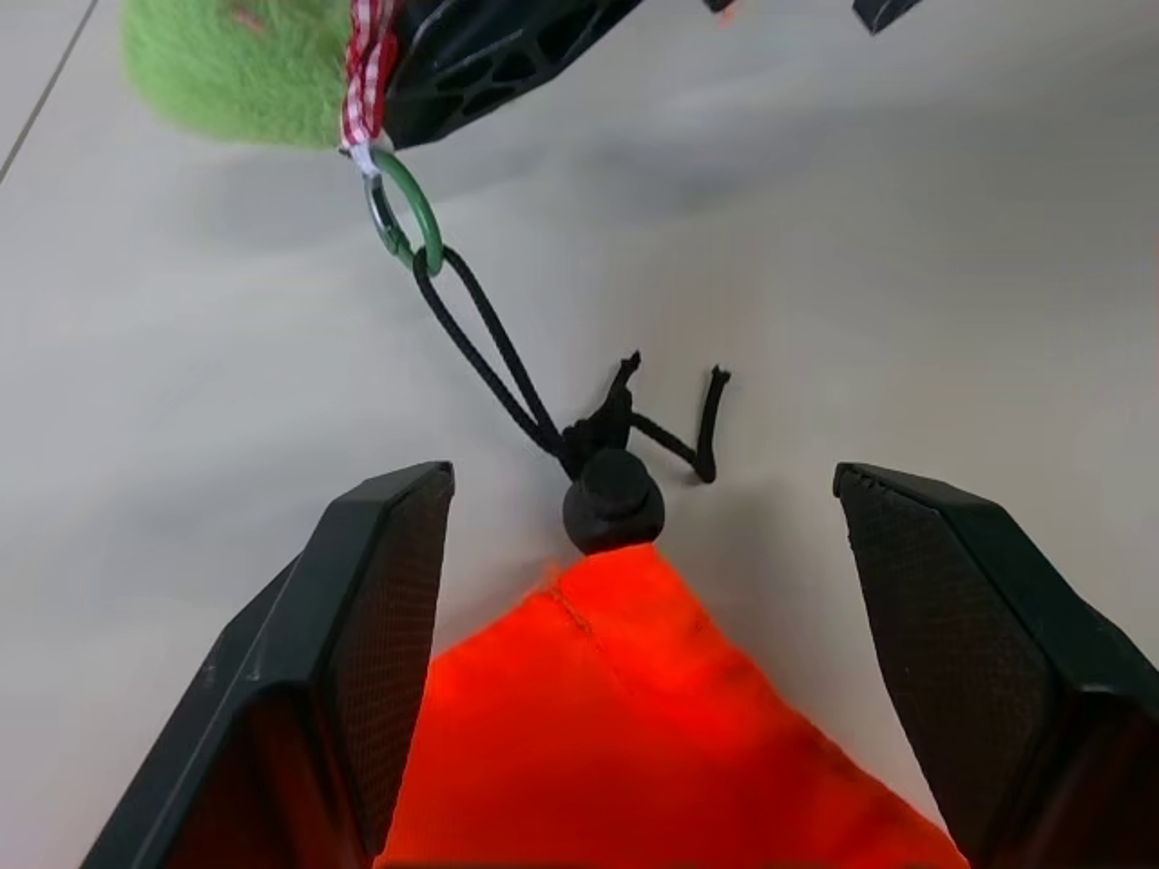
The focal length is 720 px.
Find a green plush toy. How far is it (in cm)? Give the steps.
Location: (239, 71)
Edges: (127, 74), (343, 74)
Size in the image = 343 - 127 = 216 px
Real size ≈ 3.6 cm
Distance = focal length × real size / size in the image = 720 × 3.6 / 216 = 12.0 cm
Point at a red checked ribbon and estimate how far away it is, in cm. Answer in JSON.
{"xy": [372, 49], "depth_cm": 11.0}
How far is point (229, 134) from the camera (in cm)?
11.9
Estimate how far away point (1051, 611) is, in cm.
6.4
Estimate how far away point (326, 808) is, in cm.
6.2
